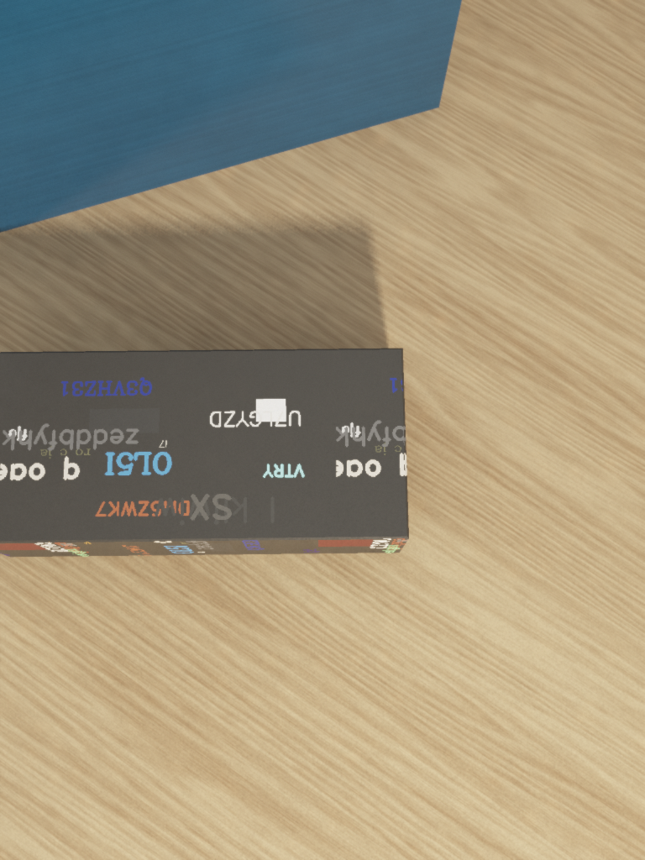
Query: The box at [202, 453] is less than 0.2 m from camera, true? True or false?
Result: false
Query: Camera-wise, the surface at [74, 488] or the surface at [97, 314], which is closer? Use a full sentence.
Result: Looking at the surface at [74, 488] and the surface at [97, 314], what sits nearer the lens is the surface at [74, 488].
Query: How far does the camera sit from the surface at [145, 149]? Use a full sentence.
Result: The distance from the camera to the surface at [145, 149] is 0.432 m.
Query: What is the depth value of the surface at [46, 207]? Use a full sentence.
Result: The surface at [46, 207] appears at a camera distance of 0.453 m.
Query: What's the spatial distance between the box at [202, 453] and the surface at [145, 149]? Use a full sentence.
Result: distance from the box at [202, 453] to the surface at [145, 149] is roughly 0.145 m
